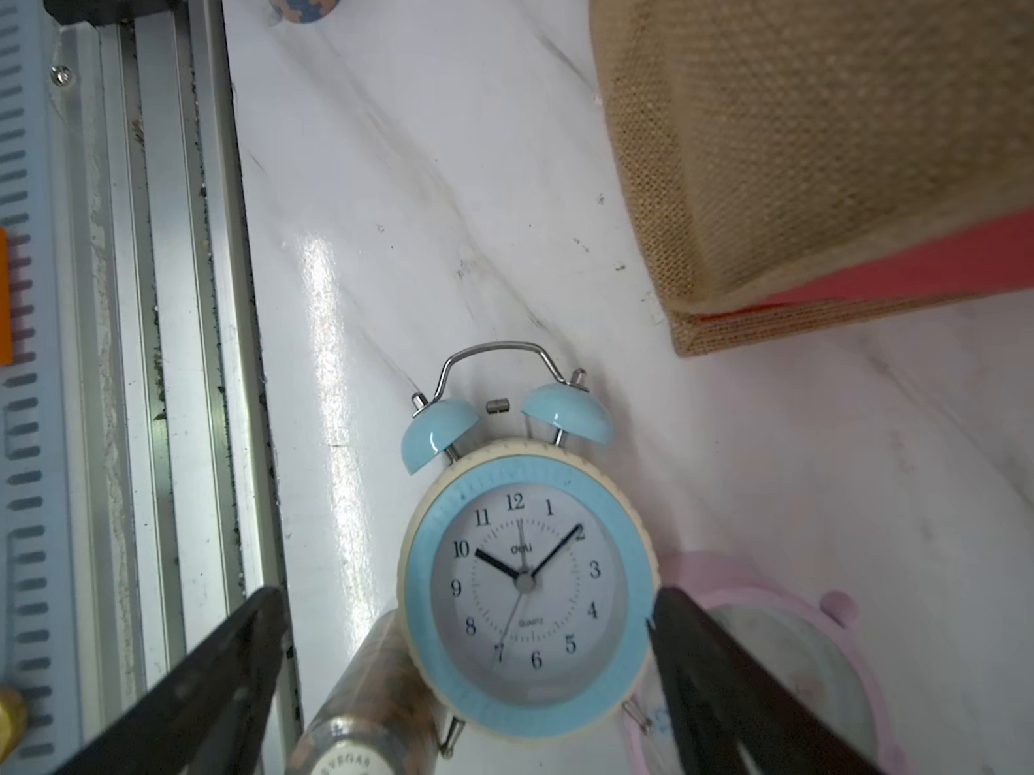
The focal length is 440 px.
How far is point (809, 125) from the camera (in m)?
0.09
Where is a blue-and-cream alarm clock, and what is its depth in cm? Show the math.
Location: (526, 564)
Edge pixels: (398, 572), (633, 510)
Apparent size = √((633 − 398)² + (572 − 510)²) = 243 px
Physical size ≈ 7.6 cm
Distance from the camera = focal length × physical size / apparent size = 440 × 7.6 / 243 = 13.8 cm
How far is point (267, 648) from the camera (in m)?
0.09
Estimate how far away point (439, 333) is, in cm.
19.9
